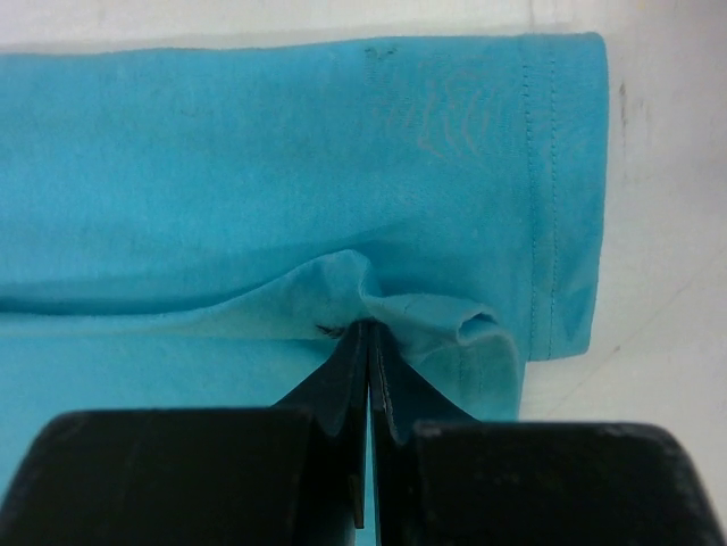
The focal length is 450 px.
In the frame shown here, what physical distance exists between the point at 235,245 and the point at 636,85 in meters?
0.13

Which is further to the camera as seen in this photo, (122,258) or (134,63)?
(122,258)

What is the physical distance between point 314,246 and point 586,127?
0.300 ft

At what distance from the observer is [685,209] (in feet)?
0.44

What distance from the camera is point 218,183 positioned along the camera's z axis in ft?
0.47

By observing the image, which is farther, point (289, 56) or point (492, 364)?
point (492, 364)

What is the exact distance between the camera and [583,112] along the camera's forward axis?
128 millimetres

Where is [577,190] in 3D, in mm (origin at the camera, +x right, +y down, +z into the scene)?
(64, -28, 138)

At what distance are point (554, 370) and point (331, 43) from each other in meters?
0.13

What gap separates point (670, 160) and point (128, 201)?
16.8cm

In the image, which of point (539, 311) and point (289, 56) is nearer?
point (289, 56)

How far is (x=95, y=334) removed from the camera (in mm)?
167

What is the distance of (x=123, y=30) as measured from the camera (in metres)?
0.13

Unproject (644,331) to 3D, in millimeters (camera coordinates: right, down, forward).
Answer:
(90, 17, 147)

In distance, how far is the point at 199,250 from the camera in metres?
0.15

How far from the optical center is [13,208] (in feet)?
0.49

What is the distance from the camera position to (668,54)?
0.394 ft

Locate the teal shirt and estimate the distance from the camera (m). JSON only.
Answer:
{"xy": [283, 158], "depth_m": 0.141}
